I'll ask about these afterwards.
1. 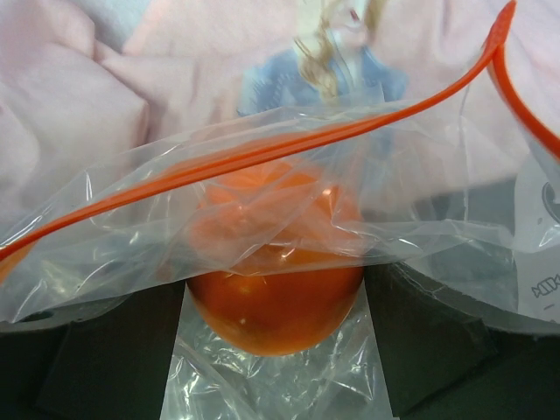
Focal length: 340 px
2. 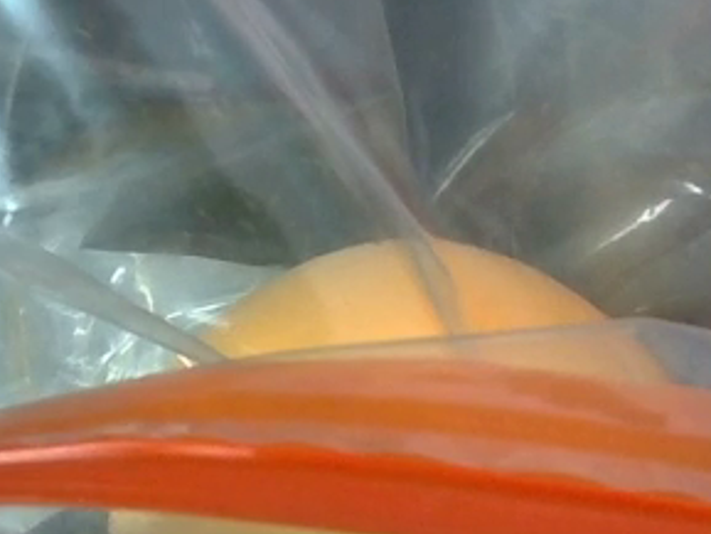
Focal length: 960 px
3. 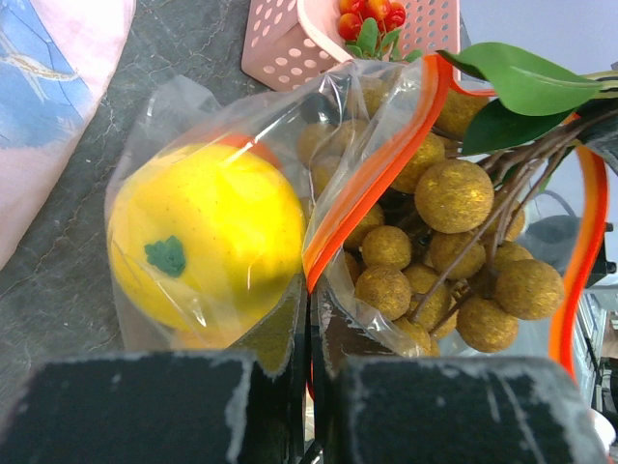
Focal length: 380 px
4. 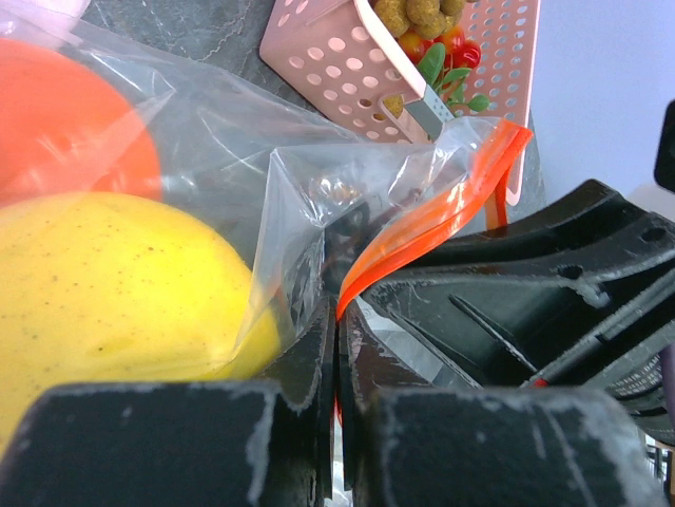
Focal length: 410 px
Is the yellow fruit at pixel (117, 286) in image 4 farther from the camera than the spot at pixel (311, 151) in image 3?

Nope

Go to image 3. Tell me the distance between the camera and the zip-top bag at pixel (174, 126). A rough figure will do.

Roughly 25cm

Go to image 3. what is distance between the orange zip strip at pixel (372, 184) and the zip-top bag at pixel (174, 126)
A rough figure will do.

Roughly 17cm

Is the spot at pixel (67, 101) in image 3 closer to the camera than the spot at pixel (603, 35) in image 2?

Nope

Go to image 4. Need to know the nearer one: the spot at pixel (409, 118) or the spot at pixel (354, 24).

The spot at pixel (354, 24)

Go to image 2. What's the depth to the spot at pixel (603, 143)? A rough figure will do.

Roughly 15cm

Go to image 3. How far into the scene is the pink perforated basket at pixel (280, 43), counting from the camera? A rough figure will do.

Roughly 26cm

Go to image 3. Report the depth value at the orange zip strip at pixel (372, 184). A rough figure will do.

Roughly 13cm

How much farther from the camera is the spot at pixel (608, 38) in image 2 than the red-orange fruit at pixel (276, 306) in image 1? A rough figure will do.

3cm

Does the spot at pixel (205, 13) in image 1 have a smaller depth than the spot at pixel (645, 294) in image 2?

Nope

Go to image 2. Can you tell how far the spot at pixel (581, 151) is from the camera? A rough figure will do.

Roughly 16cm

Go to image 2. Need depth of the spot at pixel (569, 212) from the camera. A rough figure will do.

Roughly 16cm

